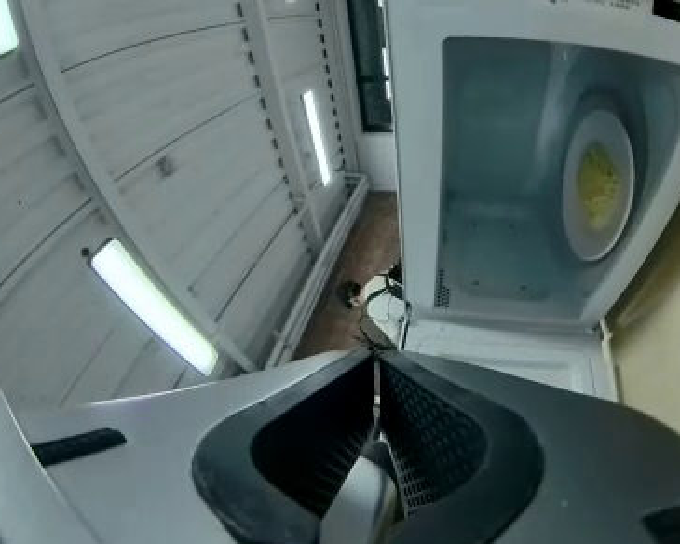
[request] Is the distance from the camera to the spot at (541, 347) greater than the distance to the spot at (226, 323)? True or false?
[reply] False
[request] Is the spot at (157, 99) nearer than 300 centimetres to the camera or not? True or false?
[reply] True
[request] quick check: the spot at (522, 77) or the spot at (204, 32) closer to cam?
[reply] The spot at (522, 77)
[request] How far away from the viewer does the spot at (133, 107) sit in centimeters? Roughly is fine. Spell it out.
[reply] One hundred forty centimetres
[request] What's the depth of the spot at (248, 64) in this frame in centimeters? Roughly is fine. Spell it out.
[reply] Two hundred thirteen centimetres
[request] The spot at (541, 347) to the spot at (157, 99), how far in centimeters? Roughly is fine. Spell it out.
[reply] Two hundred twenty-eight centimetres
[request] Please give distance of the spot at (522, 77) from the spot at (133, 107). (Unit: centimeters) Roughly is fine. Spell it out.
[reply] Two hundred eight centimetres
